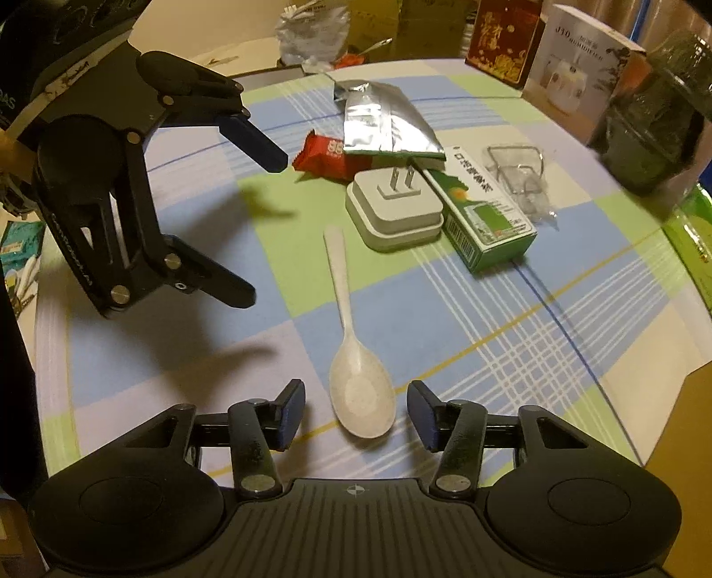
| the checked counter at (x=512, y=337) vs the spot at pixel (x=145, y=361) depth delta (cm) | 2.9 |
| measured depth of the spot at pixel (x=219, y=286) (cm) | 14.0 |
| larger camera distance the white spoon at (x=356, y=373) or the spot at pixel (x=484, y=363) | spot at pixel (x=484, y=363) |
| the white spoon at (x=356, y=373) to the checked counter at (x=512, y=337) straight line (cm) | 11.4 |
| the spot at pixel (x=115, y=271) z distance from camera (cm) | 9.6 |
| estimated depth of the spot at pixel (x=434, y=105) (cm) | 35.1 |
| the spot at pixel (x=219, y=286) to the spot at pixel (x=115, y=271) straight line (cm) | 5.1 |
